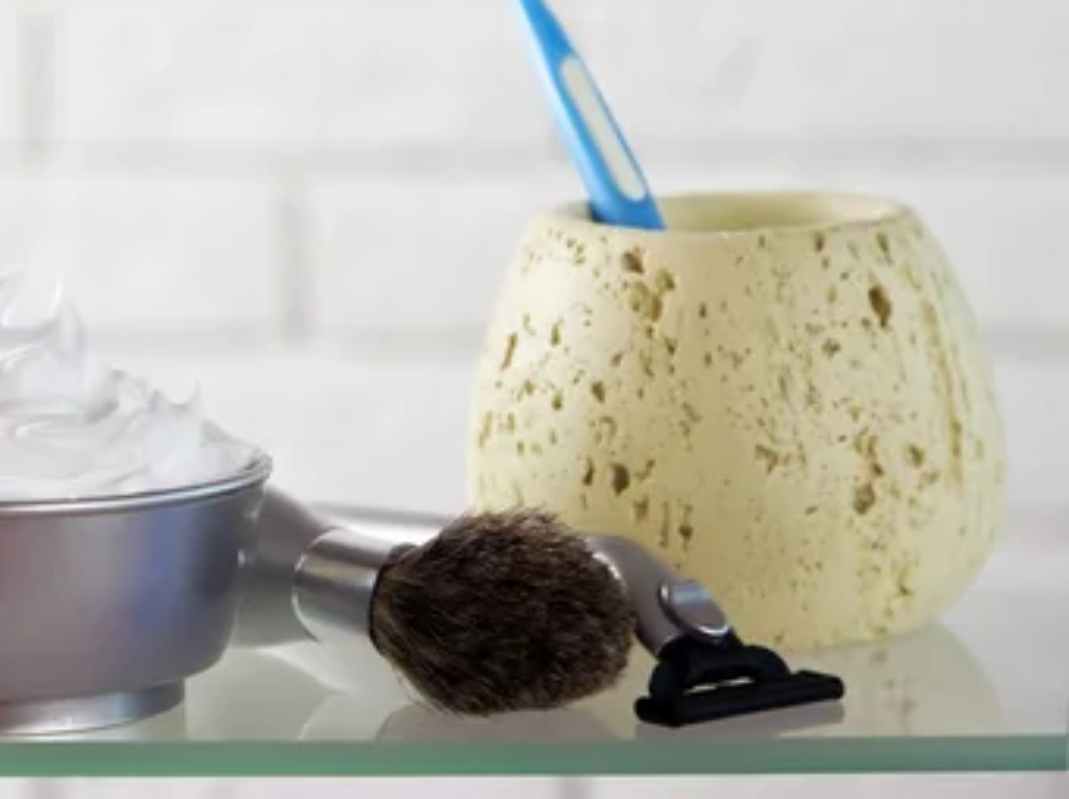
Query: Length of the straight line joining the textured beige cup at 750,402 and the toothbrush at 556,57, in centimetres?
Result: 9.0
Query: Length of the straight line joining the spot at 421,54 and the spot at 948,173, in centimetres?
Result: 15.9
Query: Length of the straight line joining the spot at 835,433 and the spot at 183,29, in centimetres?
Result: 39.8
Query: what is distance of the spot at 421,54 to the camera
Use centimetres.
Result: 122.3
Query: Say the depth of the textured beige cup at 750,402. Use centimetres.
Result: 85.7
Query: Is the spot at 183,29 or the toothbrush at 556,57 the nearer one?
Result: toothbrush at 556,57
